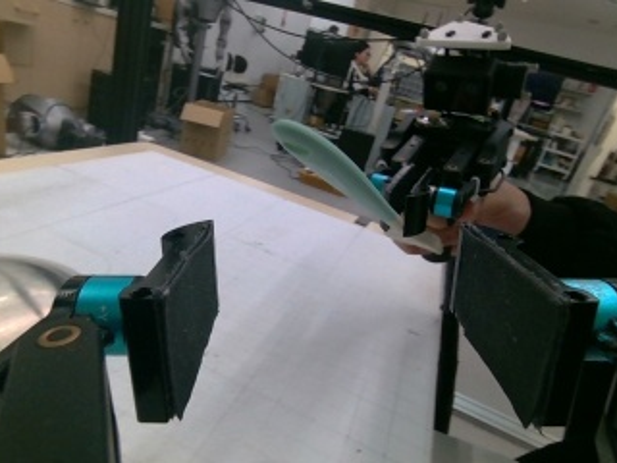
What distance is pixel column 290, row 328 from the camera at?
345 millimeters
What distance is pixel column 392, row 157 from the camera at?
262 millimeters
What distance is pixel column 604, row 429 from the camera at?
69 millimeters
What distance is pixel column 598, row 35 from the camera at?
4329 millimeters
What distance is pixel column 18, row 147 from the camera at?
2172 millimeters
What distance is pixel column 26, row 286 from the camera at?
290 millimeters
